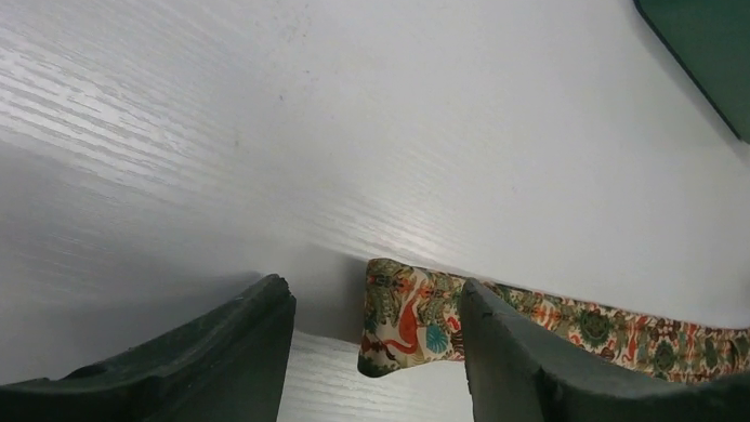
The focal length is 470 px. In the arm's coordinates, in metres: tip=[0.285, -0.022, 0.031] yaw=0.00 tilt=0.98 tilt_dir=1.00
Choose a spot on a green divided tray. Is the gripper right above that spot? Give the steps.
Green divided tray: pixel (745, 21)
Going straight down, the gripper lands at: (330, 270)
Offset right in the picture ≈ 0.246 m
Offset up in the picture ≈ 0.124 m
Picture right, in the arm's axes = (cos(yaw), sin(yaw)) = (cos(0.00), sin(0.00)) = (1.000, 0.000)
Picture up, in the arm's axes = (-sin(yaw), cos(yaw)) = (0.000, 1.000)
Move = offset right * picture right + offset up * picture up = 0.246 * (1.000, 0.000) + 0.124 * (0.000, 1.000) = (0.246, 0.124) m
Target = tip + move = (0.285, -0.022) + (0.246, 0.124) = (0.531, 0.102) m
Length of the move = sqrt(0.246^2 + 0.124^2) = 0.275 m
Lined up (within 0.02 m)? 0.275 >= 0.02, so no
